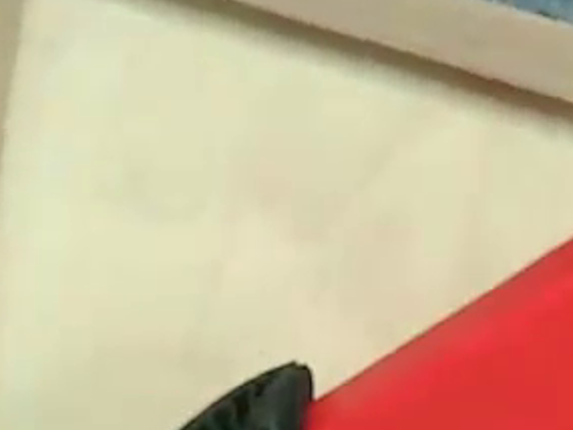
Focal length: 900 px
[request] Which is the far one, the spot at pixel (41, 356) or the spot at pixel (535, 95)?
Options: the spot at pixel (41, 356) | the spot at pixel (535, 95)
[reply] the spot at pixel (41, 356)
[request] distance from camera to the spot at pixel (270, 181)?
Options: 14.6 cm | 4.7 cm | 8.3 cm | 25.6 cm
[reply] 14.6 cm
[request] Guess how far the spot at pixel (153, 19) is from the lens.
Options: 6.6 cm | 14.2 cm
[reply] 14.2 cm
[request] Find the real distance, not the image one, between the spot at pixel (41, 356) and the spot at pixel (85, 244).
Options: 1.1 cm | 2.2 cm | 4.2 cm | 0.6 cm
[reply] 2.2 cm
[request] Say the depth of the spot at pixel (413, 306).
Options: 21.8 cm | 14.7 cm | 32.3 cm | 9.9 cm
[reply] 14.7 cm
